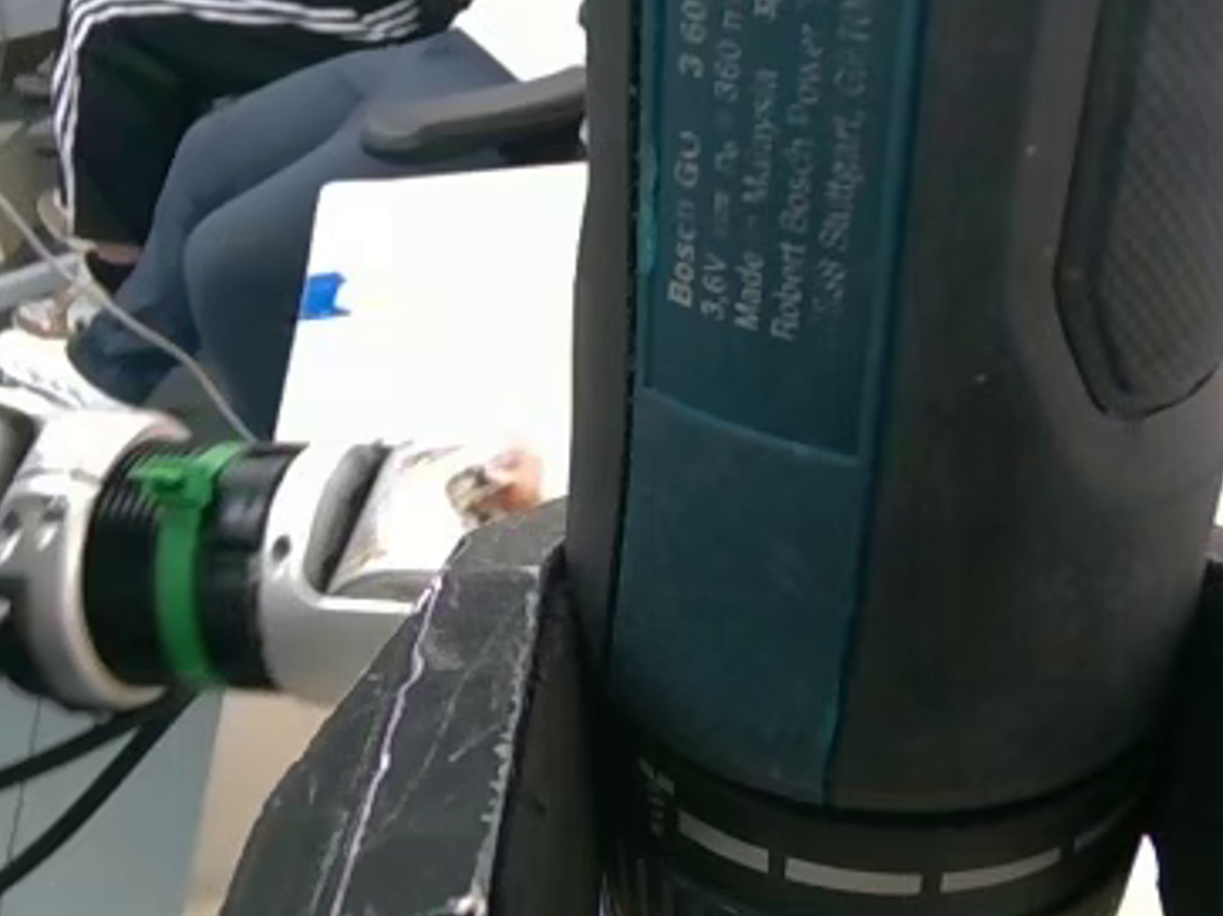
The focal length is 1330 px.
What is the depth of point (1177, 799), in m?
0.083
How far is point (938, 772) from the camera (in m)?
0.070
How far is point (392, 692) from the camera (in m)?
0.068
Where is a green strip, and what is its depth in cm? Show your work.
Pixel: (180, 486)
Opposite edges: (168, 669), (187, 454)
Span in the image = sqrt((187 - 168)^2 + (669 - 454)^2) = 216 px
Physical span: about 4.6 cm
Depth = focal length * physical span / span in the image = 1330 * 4.6 / 216 = 28.3 cm
